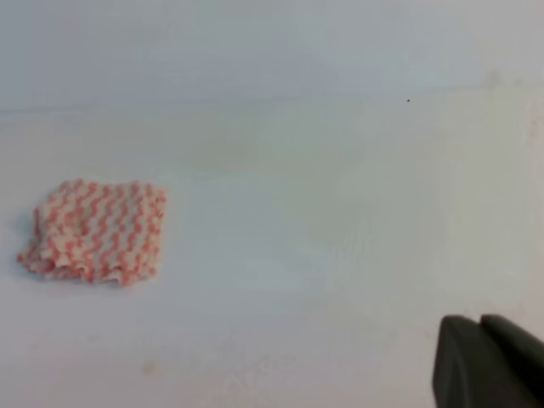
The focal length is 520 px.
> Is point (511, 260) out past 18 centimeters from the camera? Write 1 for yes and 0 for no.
1
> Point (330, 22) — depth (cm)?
Approx. 48.8 centimeters
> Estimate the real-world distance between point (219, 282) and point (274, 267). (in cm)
Approx. 4.1 centimeters
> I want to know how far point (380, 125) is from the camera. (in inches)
Approx. 19.2 inches
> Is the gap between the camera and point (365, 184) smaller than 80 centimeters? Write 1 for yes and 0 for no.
1
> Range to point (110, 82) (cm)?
Approx. 48.6 centimeters
